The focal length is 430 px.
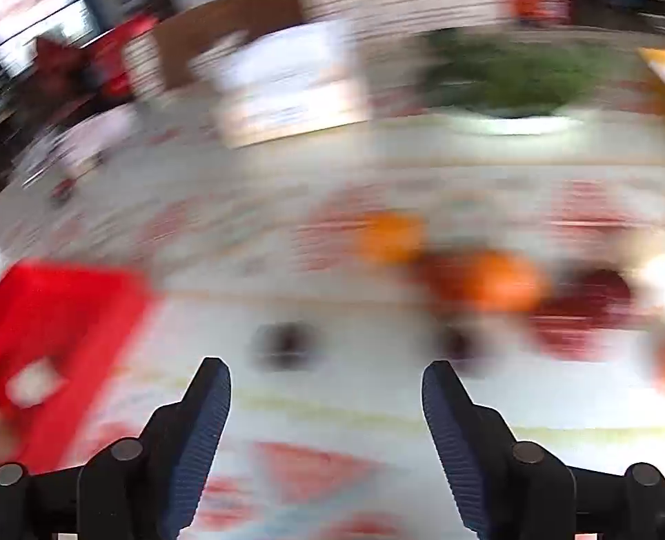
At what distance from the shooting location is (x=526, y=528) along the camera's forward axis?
0.056m

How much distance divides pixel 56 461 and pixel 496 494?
0.279 metres

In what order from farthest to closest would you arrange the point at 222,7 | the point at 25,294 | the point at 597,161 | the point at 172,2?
the point at 172,2
the point at 222,7
the point at 25,294
the point at 597,161

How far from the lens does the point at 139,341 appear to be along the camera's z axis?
0.944ft

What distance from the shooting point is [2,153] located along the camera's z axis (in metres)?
3.101

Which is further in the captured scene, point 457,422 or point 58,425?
point 58,425

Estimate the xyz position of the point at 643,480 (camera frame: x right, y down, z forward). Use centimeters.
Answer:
(6.3, 4.3, 6.0)

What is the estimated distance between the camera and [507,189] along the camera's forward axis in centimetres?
29.1

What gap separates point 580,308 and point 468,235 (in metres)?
0.101

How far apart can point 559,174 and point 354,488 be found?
0.263m

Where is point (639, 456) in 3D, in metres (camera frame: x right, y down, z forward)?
(0.142, 0.087, 0.144)

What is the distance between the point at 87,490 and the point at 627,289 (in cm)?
22.7

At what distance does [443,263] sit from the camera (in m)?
0.253

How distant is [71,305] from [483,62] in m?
0.439

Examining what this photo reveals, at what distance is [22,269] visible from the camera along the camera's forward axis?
0.374 m

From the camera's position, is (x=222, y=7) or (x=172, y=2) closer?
(x=222, y=7)

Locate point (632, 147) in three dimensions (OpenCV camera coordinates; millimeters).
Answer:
(257, -102, 284)

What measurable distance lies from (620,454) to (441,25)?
852 mm

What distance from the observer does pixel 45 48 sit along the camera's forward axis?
2.605m

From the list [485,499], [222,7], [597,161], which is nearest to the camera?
[485,499]

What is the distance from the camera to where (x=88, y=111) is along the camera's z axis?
9.770 ft

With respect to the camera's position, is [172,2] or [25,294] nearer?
[25,294]

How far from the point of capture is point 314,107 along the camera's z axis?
40.6 centimetres
